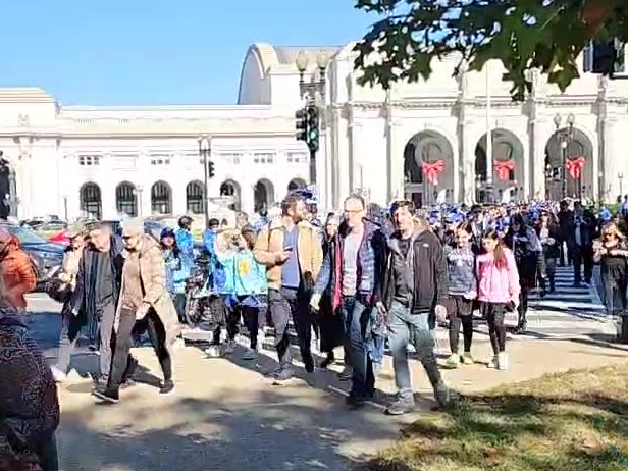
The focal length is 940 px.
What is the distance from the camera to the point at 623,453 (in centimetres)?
651

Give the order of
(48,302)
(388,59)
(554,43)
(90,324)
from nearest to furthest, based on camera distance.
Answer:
(554,43), (388,59), (90,324), (48,302)

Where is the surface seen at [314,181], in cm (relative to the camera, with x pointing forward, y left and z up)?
(2980, 0, 168)

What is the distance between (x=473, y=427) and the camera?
24.2 feet

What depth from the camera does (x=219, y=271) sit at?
12088mm

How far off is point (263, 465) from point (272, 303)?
406 centimetres

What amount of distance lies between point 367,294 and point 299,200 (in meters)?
2.26

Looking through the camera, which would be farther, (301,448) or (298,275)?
(298,275)

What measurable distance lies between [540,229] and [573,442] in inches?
771

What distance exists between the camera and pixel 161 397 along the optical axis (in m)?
8.88

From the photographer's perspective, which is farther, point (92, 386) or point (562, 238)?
point (562, 238)

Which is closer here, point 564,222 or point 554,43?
point 554,43

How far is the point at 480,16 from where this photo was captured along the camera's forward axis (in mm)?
2886

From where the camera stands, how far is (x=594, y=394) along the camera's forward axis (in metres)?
8.59

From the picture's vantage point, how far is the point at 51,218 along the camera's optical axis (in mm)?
59633

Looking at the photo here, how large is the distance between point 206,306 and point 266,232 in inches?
147

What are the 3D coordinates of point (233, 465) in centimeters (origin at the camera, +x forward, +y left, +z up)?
(639, 55, -158)

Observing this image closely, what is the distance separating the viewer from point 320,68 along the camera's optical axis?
1147 inches

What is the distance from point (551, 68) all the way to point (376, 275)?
19.0ft

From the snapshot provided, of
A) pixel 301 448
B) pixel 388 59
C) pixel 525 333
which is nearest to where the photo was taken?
pixel 388 59

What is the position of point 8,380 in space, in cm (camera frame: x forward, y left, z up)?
(258, 86, -41)

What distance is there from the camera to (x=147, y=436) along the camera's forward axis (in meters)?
7.29

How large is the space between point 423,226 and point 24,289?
3.64 m
